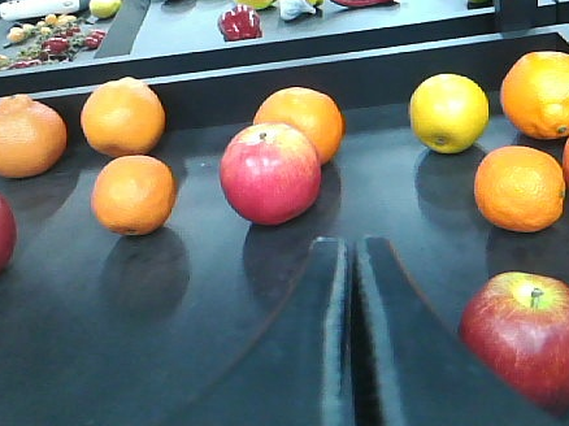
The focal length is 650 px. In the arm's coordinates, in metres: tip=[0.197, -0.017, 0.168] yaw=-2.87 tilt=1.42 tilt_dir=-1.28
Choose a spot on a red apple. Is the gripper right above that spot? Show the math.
Red apple: pixel (525, 324)
Spot straight below the gripper: below the picture
Error right in the picture ≈ 0.083 m
Error up in the picture ≈ 0.169 m
Picture right, in the arm's axes = (cos(yaw), sin(yaw)) = (cos(-2.87), sin(-2.87)) = (-0.963, -0.268)
Picture up, in the arm's axes = (-sin(yaw), cos(yaw)) = (0.268, -0.963)
Move = error right × picture right + error up × picture up = 0.083 × (-0.963, -0.268) + 0.169 × (0.268, -0.963) = (-0.035, -0.185) m
Goal = tip + move = (0.197, -0.017) + (-0.035, -0.185) = (0.162, -0.202) m
Distance to move = √((-0.035)² + (-0.185)²) = 0.188 m
Lined up (within 0.02 m)? 0.188 ≥ 0.02, so no
